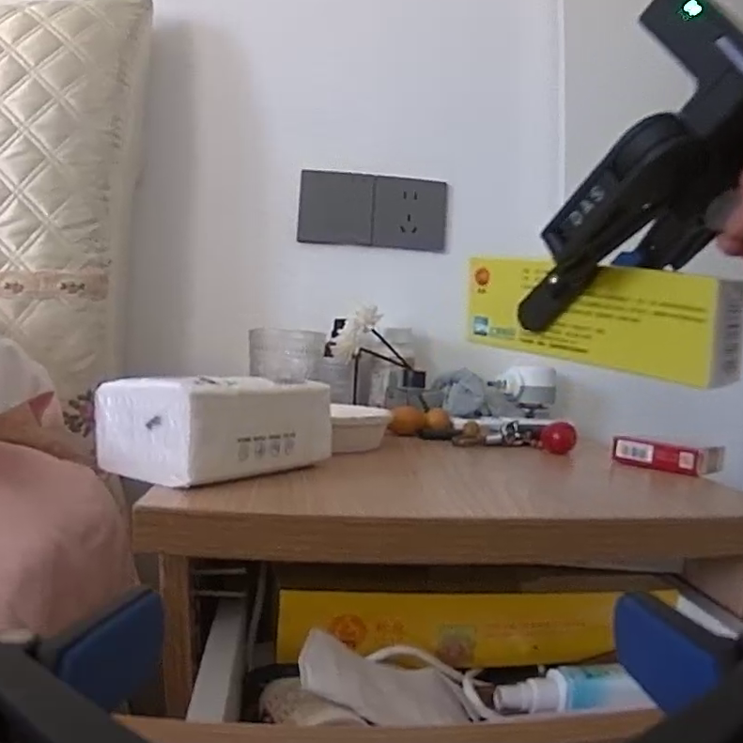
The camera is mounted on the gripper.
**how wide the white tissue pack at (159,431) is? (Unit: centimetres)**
5.9 centimetres

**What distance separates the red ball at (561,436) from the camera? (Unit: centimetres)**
60.6 centimetres

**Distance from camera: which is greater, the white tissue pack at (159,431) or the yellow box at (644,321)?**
the white tissue pack

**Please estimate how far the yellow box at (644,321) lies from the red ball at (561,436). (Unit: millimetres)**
297 millimetres

